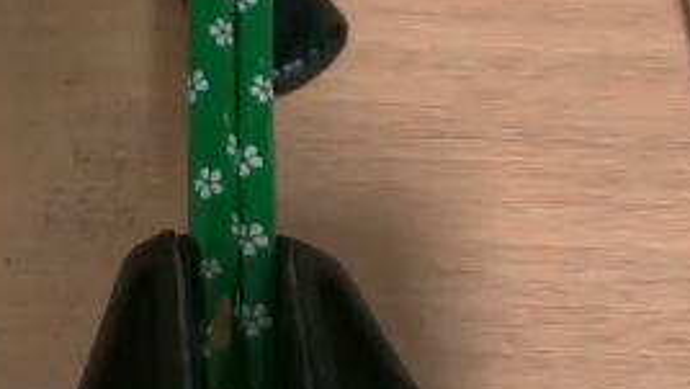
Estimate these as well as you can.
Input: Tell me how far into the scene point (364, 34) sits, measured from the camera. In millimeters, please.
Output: 182 millimeters.
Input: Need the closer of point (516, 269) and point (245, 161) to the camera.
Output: Point (245, 161).
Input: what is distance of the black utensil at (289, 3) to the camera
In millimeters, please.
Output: 157 millimeters.
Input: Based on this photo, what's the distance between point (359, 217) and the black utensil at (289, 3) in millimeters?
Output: 43 millimeters.
